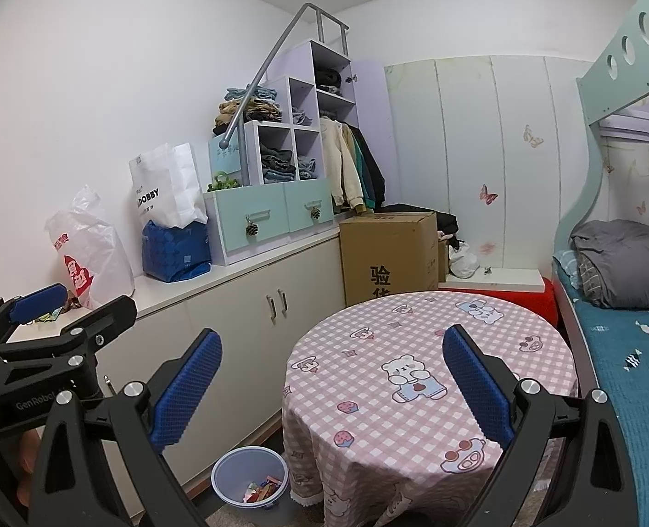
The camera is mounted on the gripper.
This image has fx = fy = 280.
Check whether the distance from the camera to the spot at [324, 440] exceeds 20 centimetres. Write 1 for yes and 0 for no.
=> 1
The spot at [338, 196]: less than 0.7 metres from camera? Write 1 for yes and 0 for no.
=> 0
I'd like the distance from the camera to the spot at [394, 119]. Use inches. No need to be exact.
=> 69 inches
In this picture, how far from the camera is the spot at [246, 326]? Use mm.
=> 1021 millimetres
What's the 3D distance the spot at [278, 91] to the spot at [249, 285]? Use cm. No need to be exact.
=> 101 centimetres
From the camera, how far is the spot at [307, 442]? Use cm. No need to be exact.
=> 44 centimetres
